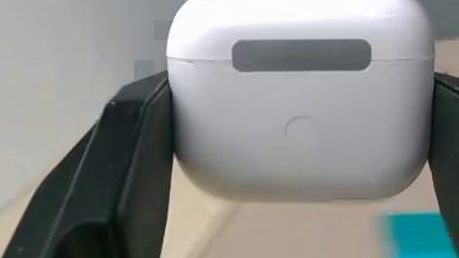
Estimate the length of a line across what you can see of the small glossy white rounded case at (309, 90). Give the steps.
Actual size: about 4.7 cm
Endpoints: (171, 90), (431, 90)
Size in the image = 431 - 171 = 260 px
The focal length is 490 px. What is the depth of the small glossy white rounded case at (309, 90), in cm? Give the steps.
Depth = focal length * actual size / size in the image = 490 * 4.7 / 260 = 8.9 cm
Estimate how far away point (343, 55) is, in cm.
8.5
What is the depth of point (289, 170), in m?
0.090
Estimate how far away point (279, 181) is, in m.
0.090
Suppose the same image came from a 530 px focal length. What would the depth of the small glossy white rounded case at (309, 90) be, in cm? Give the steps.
Depth = focal length * actual size / size in the image = 530 * 4.7 / 260 = 9.6 cm
